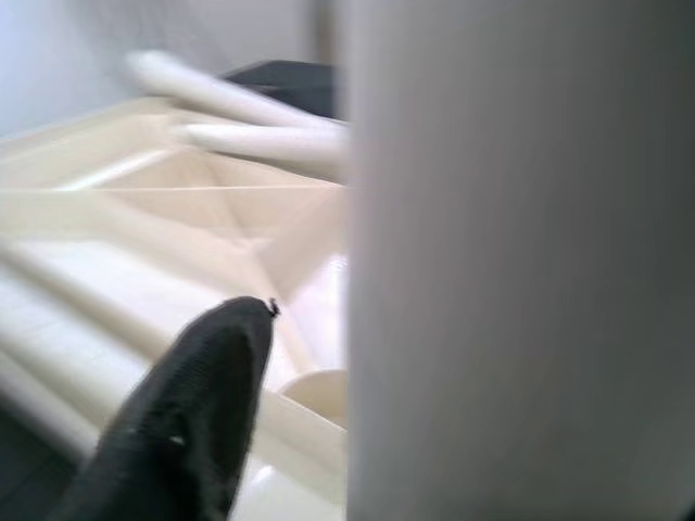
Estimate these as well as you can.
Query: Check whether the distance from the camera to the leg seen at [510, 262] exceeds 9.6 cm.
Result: No
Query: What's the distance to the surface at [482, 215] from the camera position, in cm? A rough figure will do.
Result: ~6 cm
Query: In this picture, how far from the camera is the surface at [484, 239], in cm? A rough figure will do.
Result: ~6 cm
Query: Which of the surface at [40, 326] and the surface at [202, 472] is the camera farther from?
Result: The surface at [40, 326]
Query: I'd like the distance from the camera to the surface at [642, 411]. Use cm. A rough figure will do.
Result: ~5 cm
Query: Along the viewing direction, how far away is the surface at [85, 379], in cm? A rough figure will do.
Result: ~18 cm
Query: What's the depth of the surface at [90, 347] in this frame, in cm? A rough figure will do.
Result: ~20 cm
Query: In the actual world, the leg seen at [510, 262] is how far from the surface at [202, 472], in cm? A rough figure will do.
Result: ~5 cm
